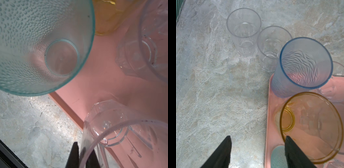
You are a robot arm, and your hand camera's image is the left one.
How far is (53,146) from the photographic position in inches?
7.44

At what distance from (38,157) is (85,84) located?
146 millimetres

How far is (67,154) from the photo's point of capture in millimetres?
190

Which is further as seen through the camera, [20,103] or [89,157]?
[20,103]

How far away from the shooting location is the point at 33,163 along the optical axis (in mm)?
190

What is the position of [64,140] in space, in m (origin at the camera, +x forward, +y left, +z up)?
(0.189, 0.034, -0.091)

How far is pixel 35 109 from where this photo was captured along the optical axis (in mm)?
184

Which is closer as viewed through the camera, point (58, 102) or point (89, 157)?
point (89, 157)

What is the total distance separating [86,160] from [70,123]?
119 millimetres

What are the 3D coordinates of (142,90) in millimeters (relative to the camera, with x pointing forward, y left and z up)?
(186, -96, -10)

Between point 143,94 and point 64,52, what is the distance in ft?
0.477

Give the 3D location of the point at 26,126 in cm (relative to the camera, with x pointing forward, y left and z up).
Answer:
(18.5, 10.0, -6.8)

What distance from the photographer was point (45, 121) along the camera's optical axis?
0.186 metres

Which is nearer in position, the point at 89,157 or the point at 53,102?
the point at 89,157

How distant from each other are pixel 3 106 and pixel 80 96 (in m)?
0.133

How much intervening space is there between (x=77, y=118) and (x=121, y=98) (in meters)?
0.079

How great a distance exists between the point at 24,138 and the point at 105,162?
139 mm

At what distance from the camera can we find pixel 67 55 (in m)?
0.176

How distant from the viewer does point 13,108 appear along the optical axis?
0.600 ft

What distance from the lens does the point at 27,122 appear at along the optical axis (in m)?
0.185

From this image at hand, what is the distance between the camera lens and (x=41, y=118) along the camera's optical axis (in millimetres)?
185
